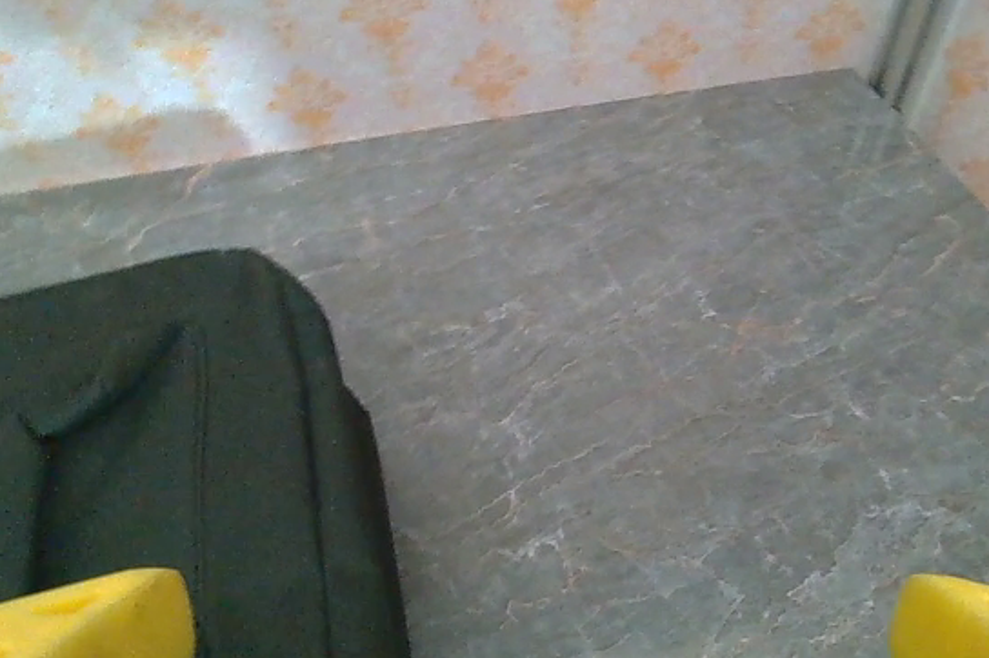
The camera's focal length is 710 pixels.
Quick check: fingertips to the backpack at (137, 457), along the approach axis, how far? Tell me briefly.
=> 16 centimetres or so.
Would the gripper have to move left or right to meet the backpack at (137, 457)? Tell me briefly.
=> left
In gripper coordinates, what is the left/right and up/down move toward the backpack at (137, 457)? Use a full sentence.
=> Move the gripper 16 centimetres to the left and 9 centimetres down.
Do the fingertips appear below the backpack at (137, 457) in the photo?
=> Yes.
